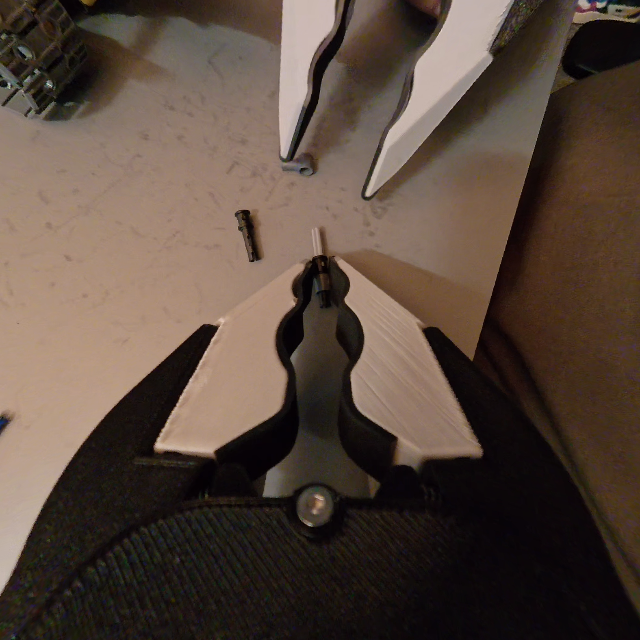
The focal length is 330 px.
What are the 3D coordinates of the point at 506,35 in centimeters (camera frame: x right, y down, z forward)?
(6.3, -9.6, 10.3)

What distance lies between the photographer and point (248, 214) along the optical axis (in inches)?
5.92

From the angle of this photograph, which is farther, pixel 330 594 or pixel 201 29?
pixel 201 29

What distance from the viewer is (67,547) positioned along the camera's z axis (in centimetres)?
5.3

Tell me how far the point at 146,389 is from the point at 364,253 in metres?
0.11

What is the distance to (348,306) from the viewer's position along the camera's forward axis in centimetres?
10.4

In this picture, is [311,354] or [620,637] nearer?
[620,637]

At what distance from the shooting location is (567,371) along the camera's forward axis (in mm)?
142

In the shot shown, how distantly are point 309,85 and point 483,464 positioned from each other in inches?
5.33

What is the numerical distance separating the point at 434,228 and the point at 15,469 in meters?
0.21

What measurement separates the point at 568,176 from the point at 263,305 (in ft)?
0.58

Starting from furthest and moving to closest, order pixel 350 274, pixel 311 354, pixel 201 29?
pixel 201 29
pixel 311 354
pixel 350 274

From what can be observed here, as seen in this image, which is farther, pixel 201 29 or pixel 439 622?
pixel 201 29

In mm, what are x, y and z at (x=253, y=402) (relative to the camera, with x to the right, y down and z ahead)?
(-15, 18, 75)

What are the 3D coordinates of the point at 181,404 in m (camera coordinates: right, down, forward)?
(-0.031, 0.018, 0.074)

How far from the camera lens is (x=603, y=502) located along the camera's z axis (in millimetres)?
132

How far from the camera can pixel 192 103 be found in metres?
0.16

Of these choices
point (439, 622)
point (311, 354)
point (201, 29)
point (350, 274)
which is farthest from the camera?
point (201, 29)

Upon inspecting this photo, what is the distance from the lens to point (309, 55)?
116mm

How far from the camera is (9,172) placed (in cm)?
14.6

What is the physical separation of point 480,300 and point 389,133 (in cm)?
9.0

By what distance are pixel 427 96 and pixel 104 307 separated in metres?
0.16

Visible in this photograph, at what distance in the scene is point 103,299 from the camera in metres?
0.14
